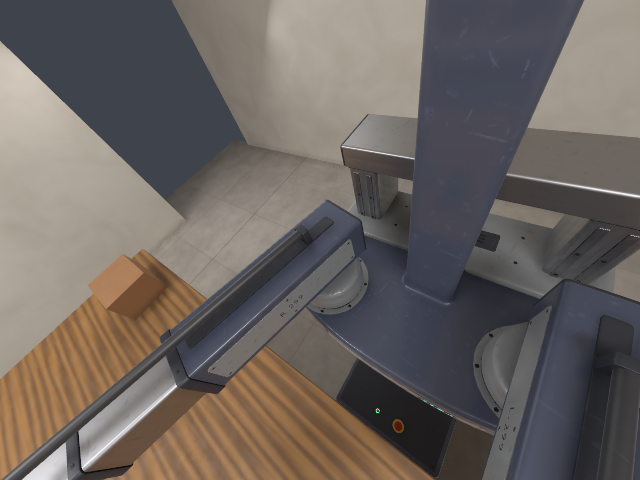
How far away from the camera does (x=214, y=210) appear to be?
272.5 cm

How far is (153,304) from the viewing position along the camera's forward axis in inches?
43.12

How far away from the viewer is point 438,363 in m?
0.38

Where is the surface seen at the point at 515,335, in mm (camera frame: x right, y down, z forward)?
(261, 127, 327)

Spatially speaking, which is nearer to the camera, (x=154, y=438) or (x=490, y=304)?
(x=154, y=438)

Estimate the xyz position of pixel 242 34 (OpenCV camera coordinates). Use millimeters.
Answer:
(-662, -1757, 2096)

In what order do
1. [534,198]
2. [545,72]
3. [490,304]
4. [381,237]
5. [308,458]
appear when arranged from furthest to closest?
[308,458], [381,237], [490,304], [534,198], [545,72]

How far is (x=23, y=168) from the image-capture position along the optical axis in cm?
168.6

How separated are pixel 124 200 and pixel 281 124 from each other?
5.559 feet

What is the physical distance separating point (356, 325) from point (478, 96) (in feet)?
1.22

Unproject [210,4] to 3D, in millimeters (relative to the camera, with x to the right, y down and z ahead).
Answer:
(-914, -1967, 2048)

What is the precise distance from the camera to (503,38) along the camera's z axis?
0.14m

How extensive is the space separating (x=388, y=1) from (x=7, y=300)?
10.826ft

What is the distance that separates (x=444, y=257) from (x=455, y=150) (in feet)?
0.55

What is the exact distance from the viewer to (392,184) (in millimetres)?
538

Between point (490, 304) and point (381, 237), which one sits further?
point (381, 237)

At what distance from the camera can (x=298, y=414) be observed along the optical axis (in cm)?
71.9

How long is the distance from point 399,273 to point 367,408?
0.98m

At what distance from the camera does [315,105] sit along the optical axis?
223.6cm

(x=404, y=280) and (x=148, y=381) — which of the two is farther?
(x=404, y=280)

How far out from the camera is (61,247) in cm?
197.9

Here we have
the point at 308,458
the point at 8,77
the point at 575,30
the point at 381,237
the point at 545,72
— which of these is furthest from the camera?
the point at 8,77

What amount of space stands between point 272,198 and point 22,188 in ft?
5.94
